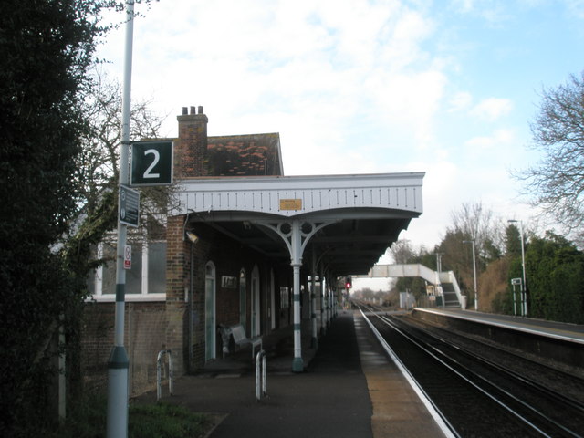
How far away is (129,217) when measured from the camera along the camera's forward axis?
592 cm

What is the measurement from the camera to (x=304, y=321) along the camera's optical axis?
111 ft

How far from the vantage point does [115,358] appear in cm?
544

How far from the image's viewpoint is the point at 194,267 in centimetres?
1253

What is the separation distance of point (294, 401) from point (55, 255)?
5142mm

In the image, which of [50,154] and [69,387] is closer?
[50,154]

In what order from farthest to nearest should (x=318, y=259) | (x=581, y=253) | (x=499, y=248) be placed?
(x=499, y=248)
(x=581, y=253)
(x=318, y=259)

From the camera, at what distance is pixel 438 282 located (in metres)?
55.5

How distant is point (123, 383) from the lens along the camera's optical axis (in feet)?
17.8

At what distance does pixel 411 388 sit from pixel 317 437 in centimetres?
385

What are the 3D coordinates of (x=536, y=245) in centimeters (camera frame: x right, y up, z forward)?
(1541, -170, 3416)

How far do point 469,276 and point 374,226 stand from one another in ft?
145

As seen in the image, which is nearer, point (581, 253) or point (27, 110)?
point (27, 110)

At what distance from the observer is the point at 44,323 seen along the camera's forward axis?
14.0 ft

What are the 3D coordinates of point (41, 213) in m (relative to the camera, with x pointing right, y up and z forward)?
(-1.93, 0.04, 4.16)

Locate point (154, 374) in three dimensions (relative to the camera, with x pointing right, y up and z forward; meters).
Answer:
(-3.08, -3.49, 12.13)

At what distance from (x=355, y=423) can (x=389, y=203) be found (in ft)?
18.9

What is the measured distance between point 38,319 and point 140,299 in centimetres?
870

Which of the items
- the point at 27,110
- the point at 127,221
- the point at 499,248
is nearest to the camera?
the point at 27,110

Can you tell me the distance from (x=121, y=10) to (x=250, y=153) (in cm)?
1727

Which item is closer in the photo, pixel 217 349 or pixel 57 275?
pixel 57 275

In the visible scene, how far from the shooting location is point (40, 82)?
432 cm

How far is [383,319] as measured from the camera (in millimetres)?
42500
